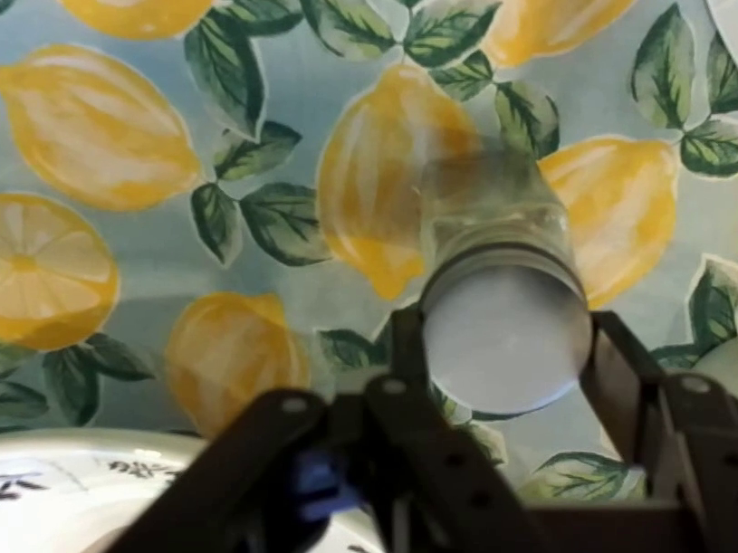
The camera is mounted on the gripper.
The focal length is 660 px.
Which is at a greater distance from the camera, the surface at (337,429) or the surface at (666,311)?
the surface at (666,311)

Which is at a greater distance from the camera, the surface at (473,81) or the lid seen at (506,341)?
the surface at (473,81)

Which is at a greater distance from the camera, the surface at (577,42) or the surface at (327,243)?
the surface at (327,243)

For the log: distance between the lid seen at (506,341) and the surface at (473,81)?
~123 mm

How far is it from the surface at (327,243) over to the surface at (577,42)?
~123 mm

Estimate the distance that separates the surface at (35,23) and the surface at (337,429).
~219 mm

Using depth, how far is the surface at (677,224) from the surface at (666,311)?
~39 mm

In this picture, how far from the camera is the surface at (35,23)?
~255 mm

